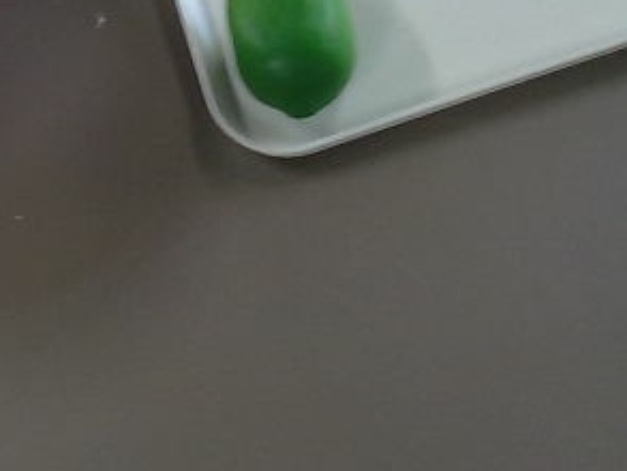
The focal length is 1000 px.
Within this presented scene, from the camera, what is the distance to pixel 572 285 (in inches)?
15.52

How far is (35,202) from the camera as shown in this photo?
1.404 ft

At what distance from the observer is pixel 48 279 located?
418 mm

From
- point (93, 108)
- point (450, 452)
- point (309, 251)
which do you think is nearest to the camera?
point (450, 452)

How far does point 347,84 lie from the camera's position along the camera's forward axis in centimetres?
42.4

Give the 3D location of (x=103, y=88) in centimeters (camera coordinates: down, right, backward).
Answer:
(-6.5, -9.3, -43.9)

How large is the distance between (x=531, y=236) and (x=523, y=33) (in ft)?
0.280

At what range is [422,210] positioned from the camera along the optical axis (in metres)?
0.409

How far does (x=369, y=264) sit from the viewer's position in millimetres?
405

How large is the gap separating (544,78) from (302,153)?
4.03 inches

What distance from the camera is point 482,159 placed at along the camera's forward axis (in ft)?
1.351

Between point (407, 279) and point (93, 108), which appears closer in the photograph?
point (407, 279)

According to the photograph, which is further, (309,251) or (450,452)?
(309,251)

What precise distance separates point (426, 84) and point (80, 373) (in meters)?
0.187

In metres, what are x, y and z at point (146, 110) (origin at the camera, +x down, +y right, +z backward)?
(-0.055, -0.073, -0.434)

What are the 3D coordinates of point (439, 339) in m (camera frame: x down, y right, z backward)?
(0.041, 0.049, -0.394)

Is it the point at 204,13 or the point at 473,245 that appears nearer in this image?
the point at 473,245

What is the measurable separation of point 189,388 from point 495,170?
0.151m

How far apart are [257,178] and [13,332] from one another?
0.403ft

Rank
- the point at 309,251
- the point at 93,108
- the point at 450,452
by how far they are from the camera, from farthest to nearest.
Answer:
the point at 93,108
the point at 309,251
the point at 450,452

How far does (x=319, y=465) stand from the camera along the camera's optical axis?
15.16 inches

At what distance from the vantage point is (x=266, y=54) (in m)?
0.388

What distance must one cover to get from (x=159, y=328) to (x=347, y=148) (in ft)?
0.355
